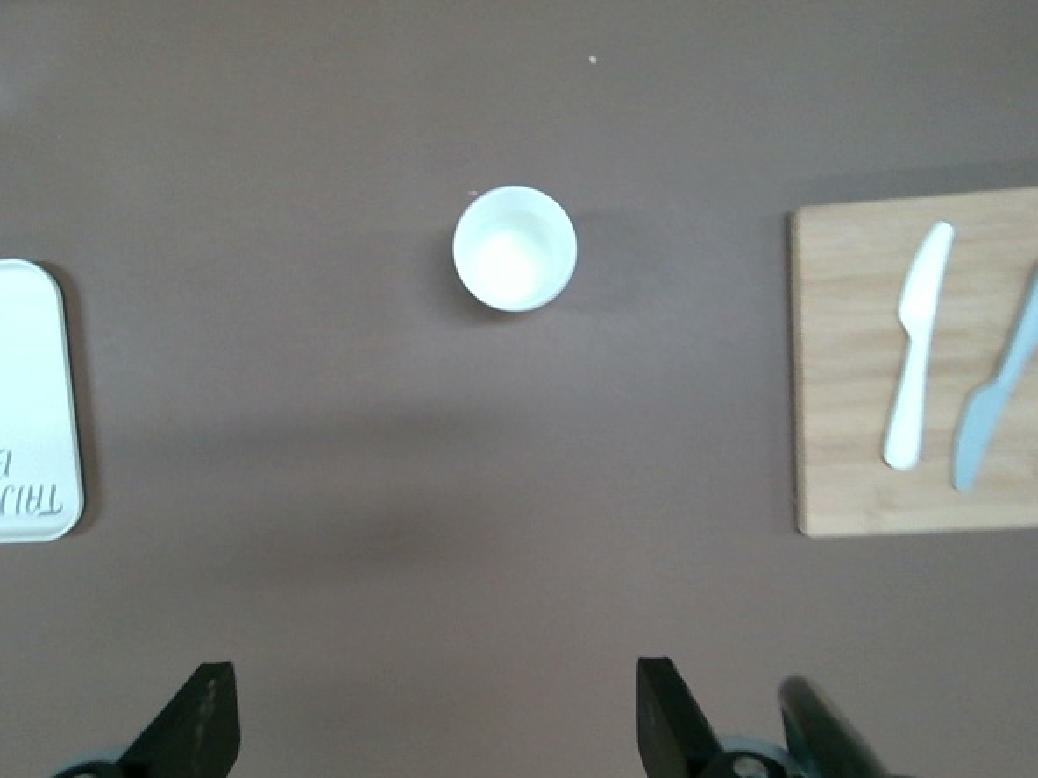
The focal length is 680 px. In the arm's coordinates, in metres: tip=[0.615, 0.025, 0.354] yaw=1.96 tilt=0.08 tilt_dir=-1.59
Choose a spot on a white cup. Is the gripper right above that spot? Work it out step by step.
White cup: pixel (514, 237)
Where the gripper would land: (498, 463)
Error right in the image ≈ 0.013 m
Error up in the image ≈ 0.166 m
Image right, in the arm's axes = (cos(yaw), sin(yaw)) = (cos(1.96), sin(1.96)) = (-0.379, 0.925)
Image up, in the arm's axes = (-sin(yaw), cos(yaw)) = (-0.925, -0.379)
Move = error right × image right + error up × image up = 0.013 × (-0.379, 0.925) + 0.166 × (-0.925, -0.379) = (-0.158, -0.051) m
New position = tip + move = (0.615, 0.025) + (-0.158, -0.051) = (0.457, -0.026) m
Distance to move = √((-0.158)² + (-0.051)²) = 0.166 m
Lined up (within 0.02 m)? 0.166 ≥ 0.02, so no
